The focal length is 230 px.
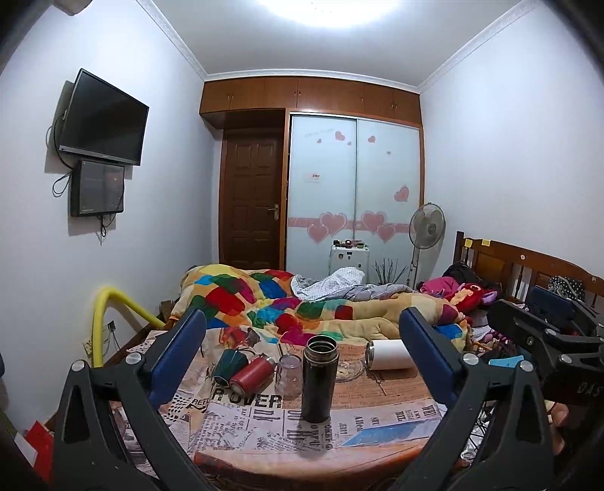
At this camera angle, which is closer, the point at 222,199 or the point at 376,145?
the point at 376,145

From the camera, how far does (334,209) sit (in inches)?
94.93

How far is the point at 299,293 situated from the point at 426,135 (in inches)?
88.86

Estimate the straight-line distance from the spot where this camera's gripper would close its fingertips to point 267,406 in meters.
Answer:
0.452

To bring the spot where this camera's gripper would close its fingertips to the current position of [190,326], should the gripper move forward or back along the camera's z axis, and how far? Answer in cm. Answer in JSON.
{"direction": "back", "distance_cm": 2.7}

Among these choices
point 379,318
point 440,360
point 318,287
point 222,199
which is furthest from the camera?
point 222,199

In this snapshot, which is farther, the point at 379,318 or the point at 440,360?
the point at 379,318

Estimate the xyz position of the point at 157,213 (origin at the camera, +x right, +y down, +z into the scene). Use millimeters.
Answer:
(-1211, -249, 1662)

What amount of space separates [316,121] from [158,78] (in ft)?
5.448

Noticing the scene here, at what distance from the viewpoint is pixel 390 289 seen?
42.56 inches

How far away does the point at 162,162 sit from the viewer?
165.0 cm

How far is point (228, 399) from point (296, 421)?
166 mm

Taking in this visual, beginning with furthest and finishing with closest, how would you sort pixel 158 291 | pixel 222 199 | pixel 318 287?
pixel 222 199 → pixel 158 291 → pixel 318 287

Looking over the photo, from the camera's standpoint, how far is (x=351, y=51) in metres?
1.614

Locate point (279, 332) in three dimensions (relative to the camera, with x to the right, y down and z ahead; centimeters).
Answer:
(-9.5, 37.8, 93.3)

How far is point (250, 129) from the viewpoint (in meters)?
2.846

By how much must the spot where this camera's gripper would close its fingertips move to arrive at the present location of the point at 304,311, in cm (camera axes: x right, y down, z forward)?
(0.8, 28.1, 93.1)

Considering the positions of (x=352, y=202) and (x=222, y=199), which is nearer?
(x=352, y=202)

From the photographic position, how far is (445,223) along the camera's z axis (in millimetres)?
1925

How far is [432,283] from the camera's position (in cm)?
151.9

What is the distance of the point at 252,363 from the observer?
509 mm

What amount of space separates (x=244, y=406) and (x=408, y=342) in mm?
483

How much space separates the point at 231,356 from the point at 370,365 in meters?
0.354

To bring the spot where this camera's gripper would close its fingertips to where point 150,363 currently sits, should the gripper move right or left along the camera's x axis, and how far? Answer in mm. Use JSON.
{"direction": "left", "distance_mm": 63}

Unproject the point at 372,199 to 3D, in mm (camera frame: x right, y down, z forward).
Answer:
(755, -468, 2383)

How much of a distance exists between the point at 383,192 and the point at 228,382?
2.354 meters

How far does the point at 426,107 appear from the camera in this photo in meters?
2.032
